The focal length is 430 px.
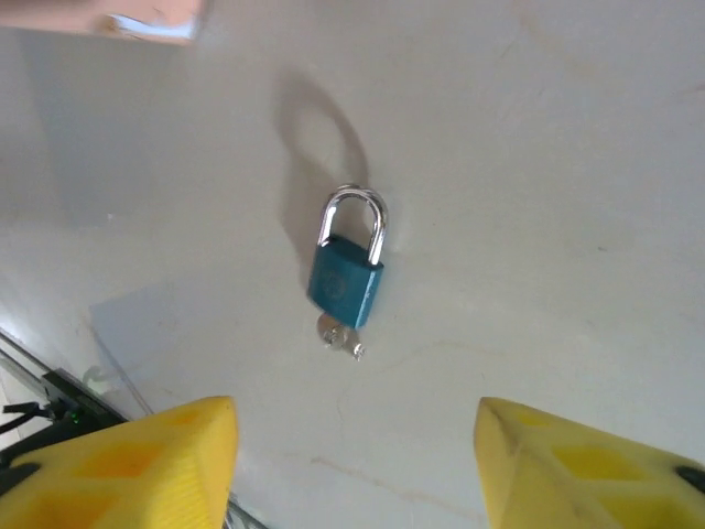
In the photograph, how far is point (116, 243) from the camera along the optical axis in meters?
0.26

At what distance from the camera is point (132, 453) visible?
0.07 meters

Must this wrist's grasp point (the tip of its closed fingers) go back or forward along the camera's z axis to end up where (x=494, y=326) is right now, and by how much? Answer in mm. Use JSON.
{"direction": "forward", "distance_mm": 31}

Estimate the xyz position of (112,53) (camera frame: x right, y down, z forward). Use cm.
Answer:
(-11.1, -9.9, 20.1)

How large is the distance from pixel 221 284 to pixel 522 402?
0.14 metres

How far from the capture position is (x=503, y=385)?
129 millimetres

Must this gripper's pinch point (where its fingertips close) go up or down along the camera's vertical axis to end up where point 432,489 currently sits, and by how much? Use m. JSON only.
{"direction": "down", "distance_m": 0.050}

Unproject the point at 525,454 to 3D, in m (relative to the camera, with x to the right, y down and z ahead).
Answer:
(0.028, 0.030, 0.069)

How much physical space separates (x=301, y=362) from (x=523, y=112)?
12.8cm

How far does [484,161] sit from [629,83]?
35mm

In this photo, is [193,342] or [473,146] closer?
[473,146]

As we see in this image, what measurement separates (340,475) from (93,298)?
0.737ft

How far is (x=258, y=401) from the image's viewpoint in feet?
0.70

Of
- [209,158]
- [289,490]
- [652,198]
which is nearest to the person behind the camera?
[652,198]

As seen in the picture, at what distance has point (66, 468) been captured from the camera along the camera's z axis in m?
0.06

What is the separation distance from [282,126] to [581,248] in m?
0.10

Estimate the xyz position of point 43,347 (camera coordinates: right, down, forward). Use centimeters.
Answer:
(-30.4, 8.2, 42.5)

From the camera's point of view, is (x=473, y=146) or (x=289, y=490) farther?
(x=289, y=490)

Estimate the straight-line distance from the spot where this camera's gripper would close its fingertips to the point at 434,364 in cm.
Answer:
5.5

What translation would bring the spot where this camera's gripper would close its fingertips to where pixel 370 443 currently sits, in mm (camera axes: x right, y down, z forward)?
(7, 38, 79)

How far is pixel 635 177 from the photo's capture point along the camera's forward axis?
9.4cm

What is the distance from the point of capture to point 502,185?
11.2 cm

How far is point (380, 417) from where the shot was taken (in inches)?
6.49

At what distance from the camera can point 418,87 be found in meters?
0.12

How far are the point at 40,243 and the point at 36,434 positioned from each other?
15.6cm

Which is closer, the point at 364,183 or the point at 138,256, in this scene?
the point at 364,183

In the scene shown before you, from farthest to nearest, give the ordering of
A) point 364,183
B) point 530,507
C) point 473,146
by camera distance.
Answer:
point 364,183, point 473,146, point 530,507
